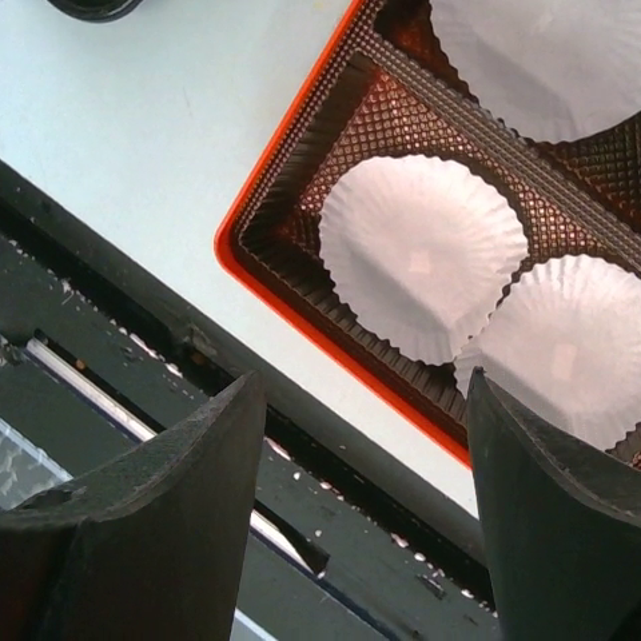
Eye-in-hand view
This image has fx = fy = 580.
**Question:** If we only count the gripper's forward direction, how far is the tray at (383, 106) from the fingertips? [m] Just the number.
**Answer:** 0.155

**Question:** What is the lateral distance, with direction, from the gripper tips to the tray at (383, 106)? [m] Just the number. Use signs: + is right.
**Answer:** 0.008

